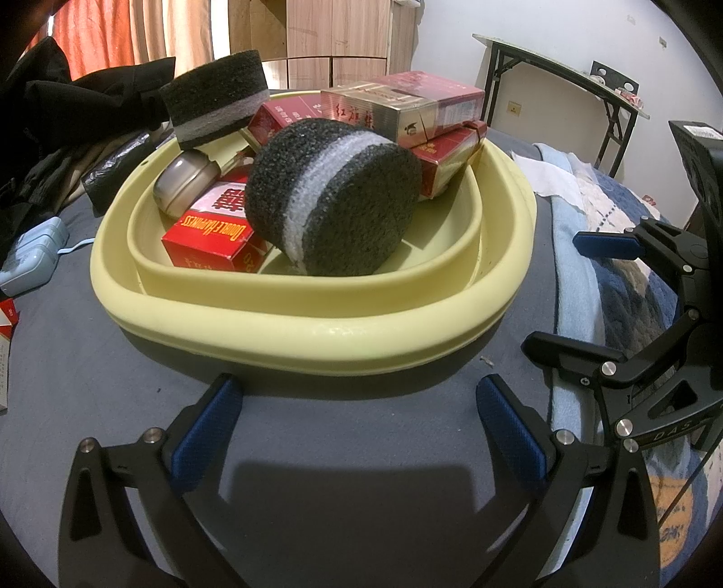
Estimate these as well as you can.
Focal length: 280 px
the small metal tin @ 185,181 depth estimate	4.7 inches
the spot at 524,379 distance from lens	4.3 inches
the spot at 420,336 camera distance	2.9 inches
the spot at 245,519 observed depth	3.0 inches
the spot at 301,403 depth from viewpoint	4.2 inches
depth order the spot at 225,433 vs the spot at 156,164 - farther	the spot at 156,164
